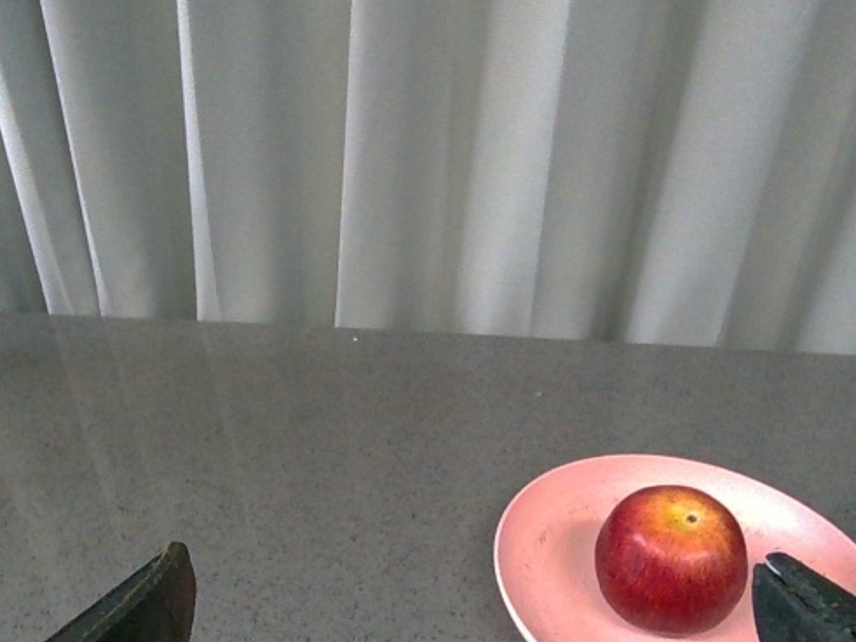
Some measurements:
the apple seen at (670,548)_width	0.077 m
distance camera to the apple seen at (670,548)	0.358 m
